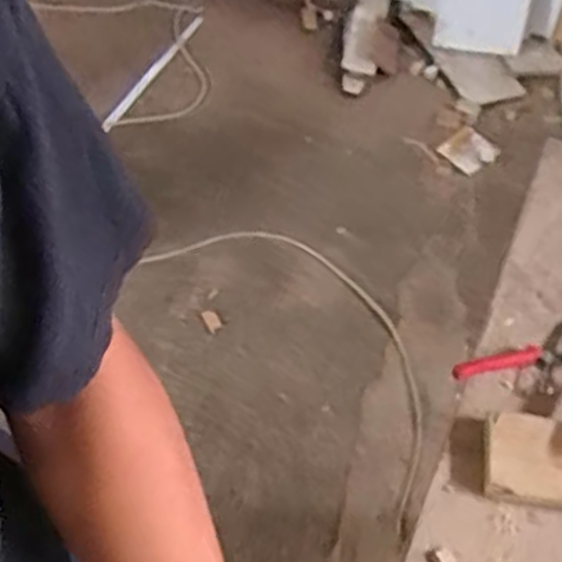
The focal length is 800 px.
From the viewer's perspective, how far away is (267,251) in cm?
191.5

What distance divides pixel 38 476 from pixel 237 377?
4.195 feet

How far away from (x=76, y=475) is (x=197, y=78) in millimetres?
2153

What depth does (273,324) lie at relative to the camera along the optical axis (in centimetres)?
177.9

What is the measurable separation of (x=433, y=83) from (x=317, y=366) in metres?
1.037

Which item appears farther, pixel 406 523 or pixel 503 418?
pixel 406 523

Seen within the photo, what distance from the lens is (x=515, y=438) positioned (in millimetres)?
754

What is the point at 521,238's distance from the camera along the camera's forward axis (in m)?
0.951

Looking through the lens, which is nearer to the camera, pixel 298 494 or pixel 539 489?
pixel 539 489

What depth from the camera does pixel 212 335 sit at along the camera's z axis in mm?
1763

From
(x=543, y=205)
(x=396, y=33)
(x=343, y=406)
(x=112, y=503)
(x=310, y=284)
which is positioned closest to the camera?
(x=112, y=503)

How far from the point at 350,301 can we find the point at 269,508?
20.77 inches

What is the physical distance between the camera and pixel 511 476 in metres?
0.729

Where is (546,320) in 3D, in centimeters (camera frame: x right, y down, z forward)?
(29.5, 4.4, 88.9)

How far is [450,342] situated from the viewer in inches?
72.44

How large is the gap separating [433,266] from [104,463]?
152.8cm

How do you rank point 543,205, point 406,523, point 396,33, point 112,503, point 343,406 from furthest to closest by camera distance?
1. point 396,33
2. point 343,406
3. point 406,523
4. point 543,205
5. point 112,503

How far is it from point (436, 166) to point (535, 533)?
157.5cm

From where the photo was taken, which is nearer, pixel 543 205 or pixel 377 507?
pixel 543 205

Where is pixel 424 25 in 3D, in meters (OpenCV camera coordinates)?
(0.429, -0.759, 2.480)

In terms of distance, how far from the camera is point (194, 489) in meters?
0.434

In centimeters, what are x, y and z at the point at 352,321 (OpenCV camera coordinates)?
(15.9, 9.2, 178.2)

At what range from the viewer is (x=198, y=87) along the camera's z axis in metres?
2.410
